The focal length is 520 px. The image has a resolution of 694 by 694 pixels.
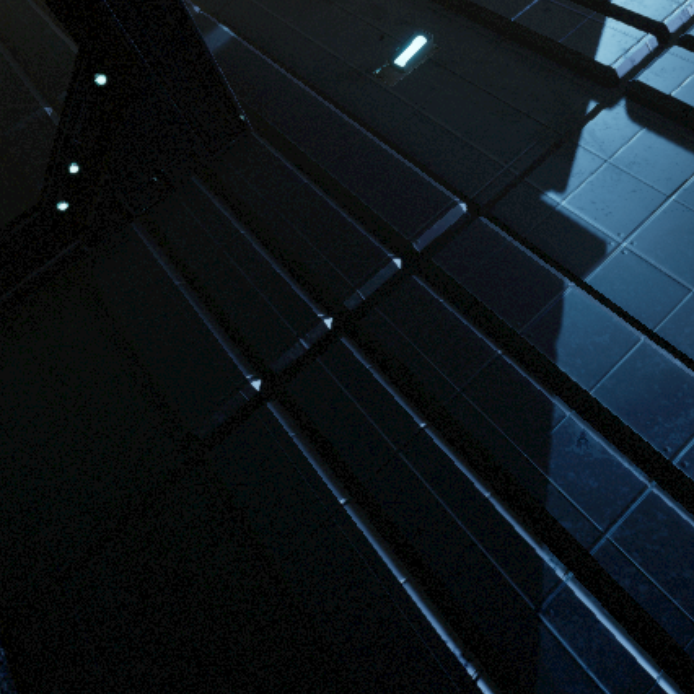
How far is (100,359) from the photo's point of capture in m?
5.96

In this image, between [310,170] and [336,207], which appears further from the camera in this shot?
[310,170]

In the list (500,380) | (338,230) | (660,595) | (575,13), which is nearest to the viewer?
(660,595)

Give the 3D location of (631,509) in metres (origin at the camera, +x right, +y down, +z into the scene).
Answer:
(2.14, 1.19, 4.02)

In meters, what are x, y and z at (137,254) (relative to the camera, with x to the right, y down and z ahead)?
(-2.45, -1.11, 6.12)

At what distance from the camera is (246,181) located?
20.2 feet

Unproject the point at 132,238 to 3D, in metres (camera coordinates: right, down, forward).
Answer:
(-2.56, -1.33, 6.24)

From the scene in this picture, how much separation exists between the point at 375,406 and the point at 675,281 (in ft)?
9.96

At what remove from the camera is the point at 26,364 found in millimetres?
6176

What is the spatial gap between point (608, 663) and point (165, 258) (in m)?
5.54

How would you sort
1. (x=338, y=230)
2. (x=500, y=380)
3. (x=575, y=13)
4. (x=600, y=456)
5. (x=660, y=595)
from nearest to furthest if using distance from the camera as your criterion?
(x=660, y=595)
(x=600, y=456)
(x=500, y=380)
(x=338, y=230)
(x=575, y=13)

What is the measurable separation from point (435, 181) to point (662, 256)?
2535 mm

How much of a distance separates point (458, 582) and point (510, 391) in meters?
1.53

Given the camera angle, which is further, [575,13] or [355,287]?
[575,13]

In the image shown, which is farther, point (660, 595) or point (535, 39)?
point (535, 39)

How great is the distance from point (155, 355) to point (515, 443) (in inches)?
143

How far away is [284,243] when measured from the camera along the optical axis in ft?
18.7

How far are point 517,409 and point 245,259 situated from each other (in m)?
3.23

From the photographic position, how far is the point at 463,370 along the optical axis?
15.4 ft

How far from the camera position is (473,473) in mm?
4434

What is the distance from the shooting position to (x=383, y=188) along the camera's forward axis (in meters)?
5.64

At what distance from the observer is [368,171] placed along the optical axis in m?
5.78

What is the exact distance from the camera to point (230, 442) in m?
4.99
